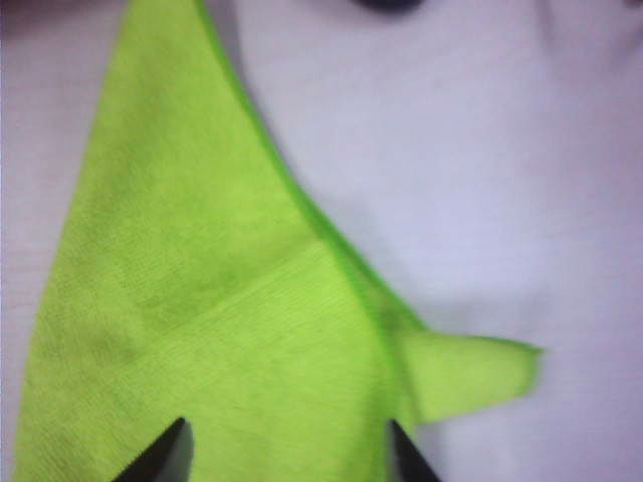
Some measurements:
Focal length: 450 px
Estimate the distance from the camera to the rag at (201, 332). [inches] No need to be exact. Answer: 7 inches
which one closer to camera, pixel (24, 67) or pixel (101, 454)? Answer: pixel (101, 454)
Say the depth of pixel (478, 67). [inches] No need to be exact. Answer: 9 inches
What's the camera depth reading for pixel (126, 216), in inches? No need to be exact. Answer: 8 inches
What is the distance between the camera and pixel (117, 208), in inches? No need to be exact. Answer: 8 inches
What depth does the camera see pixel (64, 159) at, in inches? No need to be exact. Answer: 8 inches
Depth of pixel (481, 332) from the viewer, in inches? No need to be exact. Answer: 8 inches
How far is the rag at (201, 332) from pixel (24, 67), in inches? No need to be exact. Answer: 6 inches
